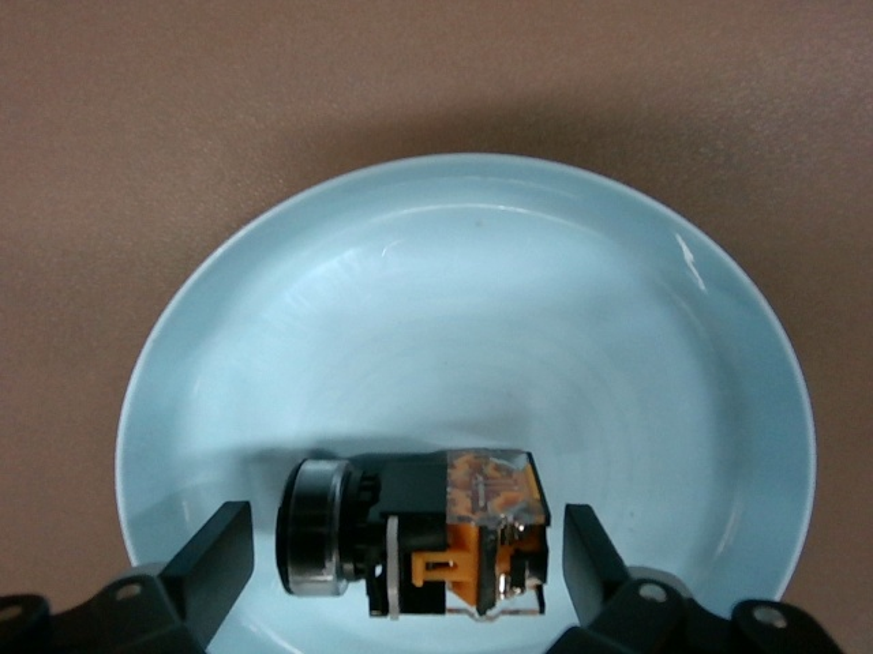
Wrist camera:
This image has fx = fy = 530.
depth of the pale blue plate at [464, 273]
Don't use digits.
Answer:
Fourteen centimetres.
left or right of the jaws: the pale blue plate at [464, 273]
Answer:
Right.
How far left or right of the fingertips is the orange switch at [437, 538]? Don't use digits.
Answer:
One centimetre right.
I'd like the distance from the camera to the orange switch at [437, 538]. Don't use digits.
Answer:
Thirteen centimetres.
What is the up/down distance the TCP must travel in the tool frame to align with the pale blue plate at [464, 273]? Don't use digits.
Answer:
Eight centimetres up.
